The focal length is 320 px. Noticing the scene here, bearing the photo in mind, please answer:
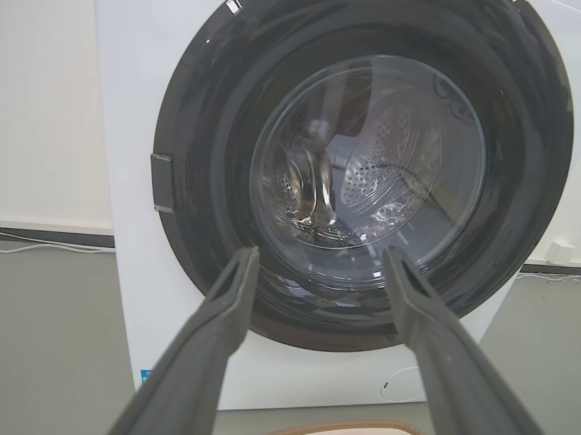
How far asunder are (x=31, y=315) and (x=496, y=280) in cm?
99.4

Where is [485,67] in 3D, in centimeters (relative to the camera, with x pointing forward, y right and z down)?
(30.4, 20.7, -16.1)

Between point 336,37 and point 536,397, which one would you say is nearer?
point 336,37

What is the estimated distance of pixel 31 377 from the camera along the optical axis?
640mm

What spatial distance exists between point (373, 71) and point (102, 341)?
0.783m

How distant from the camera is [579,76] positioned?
13.65 inches

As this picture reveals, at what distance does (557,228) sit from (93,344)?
55.88 inches

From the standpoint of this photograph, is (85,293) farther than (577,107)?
Yes

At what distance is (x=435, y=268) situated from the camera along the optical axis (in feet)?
1.436

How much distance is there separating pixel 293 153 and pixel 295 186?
0.146 feet

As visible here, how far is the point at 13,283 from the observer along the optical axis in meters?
0.887

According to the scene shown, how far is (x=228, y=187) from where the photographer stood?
36.1 cm

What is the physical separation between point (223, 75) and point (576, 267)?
4.746 feet

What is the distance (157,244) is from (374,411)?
51.7 centimetres

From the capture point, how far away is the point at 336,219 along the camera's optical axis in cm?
43.2

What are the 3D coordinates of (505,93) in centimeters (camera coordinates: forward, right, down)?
(31.7, 24.0, -14.0)

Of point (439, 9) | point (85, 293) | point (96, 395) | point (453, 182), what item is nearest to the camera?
point (439, 9)

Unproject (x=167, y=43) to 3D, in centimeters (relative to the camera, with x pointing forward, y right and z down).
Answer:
(30.3, -11.7, -16.6)

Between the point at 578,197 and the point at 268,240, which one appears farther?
the point at 578,197

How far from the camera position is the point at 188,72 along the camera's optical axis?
0.297 metres

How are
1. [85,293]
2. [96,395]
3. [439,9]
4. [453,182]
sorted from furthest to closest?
1. [85,293]
2. [96,395]
3. [453,182]
4. [439,9]

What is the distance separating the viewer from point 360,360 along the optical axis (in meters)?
0.528

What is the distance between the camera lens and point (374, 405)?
60.8cm
